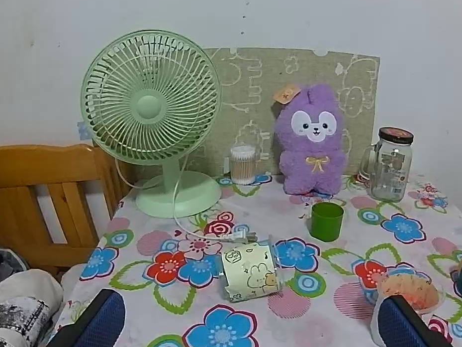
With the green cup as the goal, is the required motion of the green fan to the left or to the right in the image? right
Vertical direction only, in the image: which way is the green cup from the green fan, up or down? down
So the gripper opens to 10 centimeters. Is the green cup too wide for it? no
